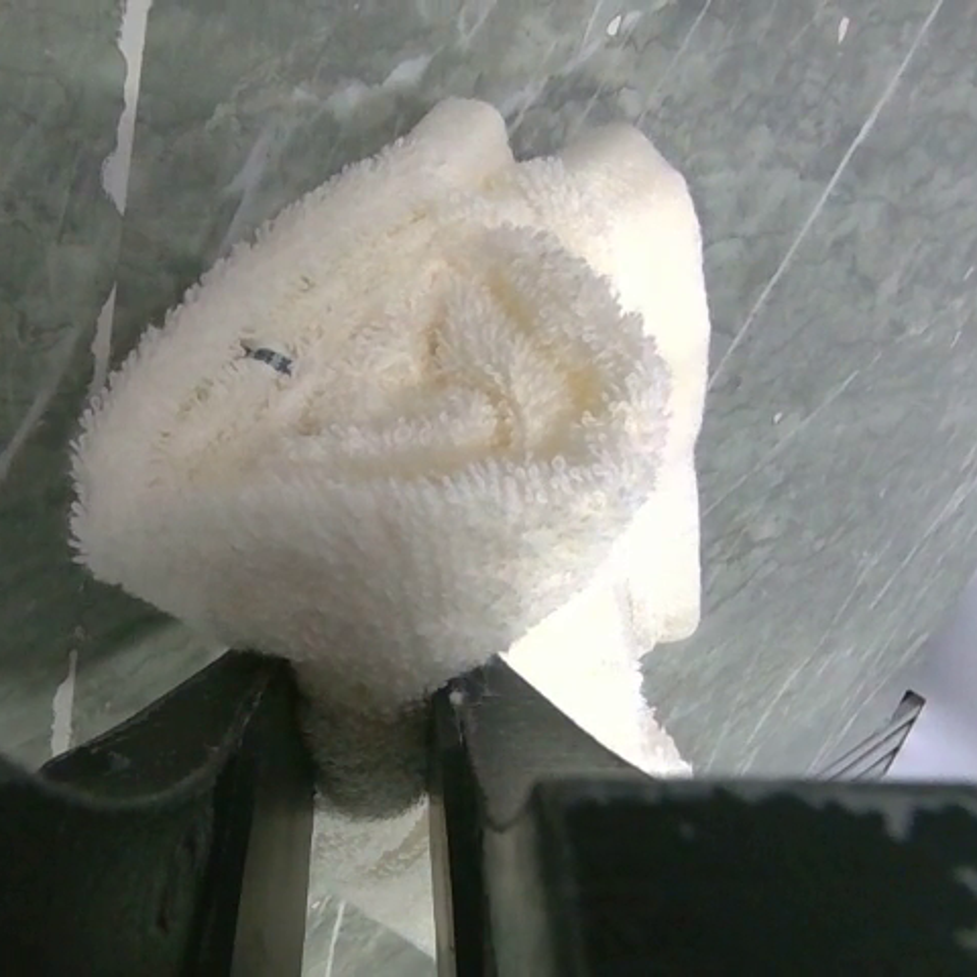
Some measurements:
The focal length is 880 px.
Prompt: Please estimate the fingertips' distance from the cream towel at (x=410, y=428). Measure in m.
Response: 0.048 metres.

